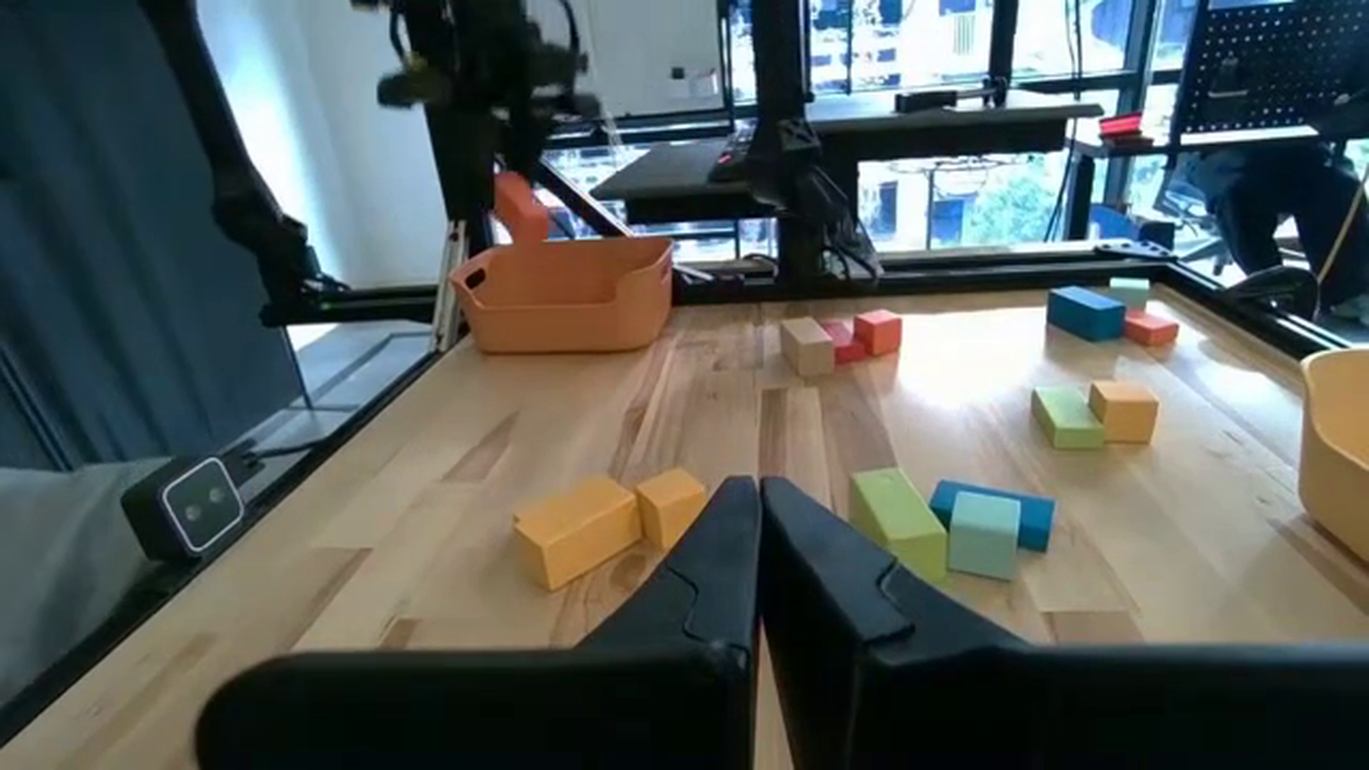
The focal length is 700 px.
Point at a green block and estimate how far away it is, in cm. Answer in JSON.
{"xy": [895, 520], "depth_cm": 33.4}
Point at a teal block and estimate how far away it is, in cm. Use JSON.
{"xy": [987, 516], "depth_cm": 33.3}
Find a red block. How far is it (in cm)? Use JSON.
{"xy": [848, 345], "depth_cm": 58.3}
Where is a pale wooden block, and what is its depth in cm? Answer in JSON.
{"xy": [805, 343], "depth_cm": 55.5}
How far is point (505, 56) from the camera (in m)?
0.53
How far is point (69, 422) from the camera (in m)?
1.85
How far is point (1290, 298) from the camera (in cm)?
59.4
